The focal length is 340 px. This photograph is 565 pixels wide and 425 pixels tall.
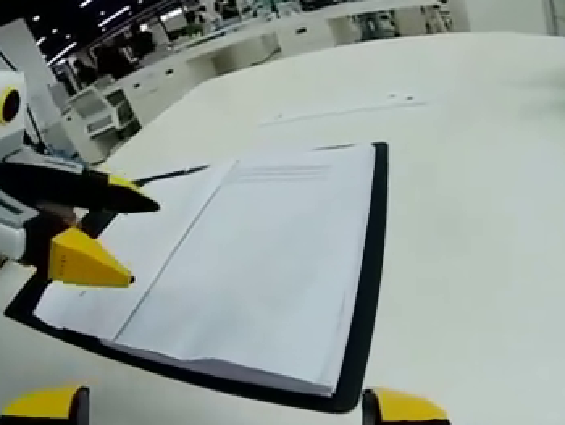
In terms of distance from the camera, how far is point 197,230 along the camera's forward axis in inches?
14.09

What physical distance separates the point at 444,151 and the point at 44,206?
1.336 ft

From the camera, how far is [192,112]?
0.848 metres

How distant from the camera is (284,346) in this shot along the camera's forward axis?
20.7cm

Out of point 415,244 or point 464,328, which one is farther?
point 415,244

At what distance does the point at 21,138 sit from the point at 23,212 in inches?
3.53

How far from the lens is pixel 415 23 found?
160.04 inches

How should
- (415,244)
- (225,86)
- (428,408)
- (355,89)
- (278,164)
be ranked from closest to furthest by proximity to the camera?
(428,408) → (415,244) → (278,164) → (355,89) → (225,86)

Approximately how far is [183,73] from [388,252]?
8.738 ft

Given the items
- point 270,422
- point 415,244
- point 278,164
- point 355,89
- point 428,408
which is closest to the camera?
point 428,408

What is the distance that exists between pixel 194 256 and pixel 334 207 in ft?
0.467

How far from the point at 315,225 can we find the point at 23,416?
0.892 ft

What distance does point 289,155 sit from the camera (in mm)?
435

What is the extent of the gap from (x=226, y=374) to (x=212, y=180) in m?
0.291

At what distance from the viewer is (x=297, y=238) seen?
0.297 meters

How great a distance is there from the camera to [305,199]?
34.5 centimetres

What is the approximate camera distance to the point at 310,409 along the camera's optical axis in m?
0.179

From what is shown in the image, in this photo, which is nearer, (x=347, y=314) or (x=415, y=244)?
(x=347, y=314)

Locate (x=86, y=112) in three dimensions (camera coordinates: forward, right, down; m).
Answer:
(2.928, -1.911, -1.066)

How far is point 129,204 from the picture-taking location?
0.859 feet

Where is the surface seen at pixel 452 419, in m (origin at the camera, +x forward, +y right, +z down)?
(0.149, 0.102, 0.109)

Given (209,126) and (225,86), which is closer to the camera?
(209,126)

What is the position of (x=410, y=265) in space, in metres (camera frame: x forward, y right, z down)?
(0.249, 0.100, 0.038)
